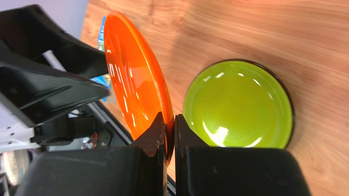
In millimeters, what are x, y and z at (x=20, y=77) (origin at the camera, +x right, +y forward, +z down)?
(-135, 155, -17)

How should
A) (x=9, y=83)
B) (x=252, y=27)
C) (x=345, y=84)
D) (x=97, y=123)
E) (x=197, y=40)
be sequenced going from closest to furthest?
1. (x=9, y=83)
2. (x=345, y=84)
3. (x=252, y=27)
4. (x=197, y=40)
5. (x=97, y=123)

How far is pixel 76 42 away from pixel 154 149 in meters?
0.194

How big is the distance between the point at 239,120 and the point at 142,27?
0.967 feet

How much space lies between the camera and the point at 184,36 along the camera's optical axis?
325 mm

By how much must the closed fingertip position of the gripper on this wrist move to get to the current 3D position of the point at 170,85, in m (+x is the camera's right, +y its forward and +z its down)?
(-0.003, 0.195, -0.040)

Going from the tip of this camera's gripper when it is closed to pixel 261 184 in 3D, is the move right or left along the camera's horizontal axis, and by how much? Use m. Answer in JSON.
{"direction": "right", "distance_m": 0.016}

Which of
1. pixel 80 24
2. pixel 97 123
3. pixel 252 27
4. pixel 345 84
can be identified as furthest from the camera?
pixel 80 24

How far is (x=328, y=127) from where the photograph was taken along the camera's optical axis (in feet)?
0.643

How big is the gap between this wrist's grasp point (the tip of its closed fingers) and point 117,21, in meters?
0.094

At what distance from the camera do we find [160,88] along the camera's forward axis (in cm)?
10.9

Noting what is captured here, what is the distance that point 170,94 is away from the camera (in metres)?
0.345

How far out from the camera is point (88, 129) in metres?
0.492

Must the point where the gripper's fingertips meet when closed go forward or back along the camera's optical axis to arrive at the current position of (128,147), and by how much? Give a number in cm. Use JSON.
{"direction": "back", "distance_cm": 11.5}

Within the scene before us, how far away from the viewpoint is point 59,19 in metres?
0.600

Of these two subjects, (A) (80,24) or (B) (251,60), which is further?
(A) (80,24)

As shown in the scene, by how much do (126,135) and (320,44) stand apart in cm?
40.5

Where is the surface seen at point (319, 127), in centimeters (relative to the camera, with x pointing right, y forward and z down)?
(17.0, 20.0, 3.4)

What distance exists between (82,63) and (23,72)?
0.077 metres

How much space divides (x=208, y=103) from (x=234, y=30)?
0.118 meters

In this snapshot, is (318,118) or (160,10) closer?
(318,118)

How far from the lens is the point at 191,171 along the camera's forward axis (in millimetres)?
32

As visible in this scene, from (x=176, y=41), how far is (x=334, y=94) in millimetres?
246

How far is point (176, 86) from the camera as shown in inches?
13.21

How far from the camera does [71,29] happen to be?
2.082 feet

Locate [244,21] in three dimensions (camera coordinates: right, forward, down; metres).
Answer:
(0.105, 0.255, -0.111)

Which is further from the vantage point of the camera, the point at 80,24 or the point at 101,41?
the point at 80,24
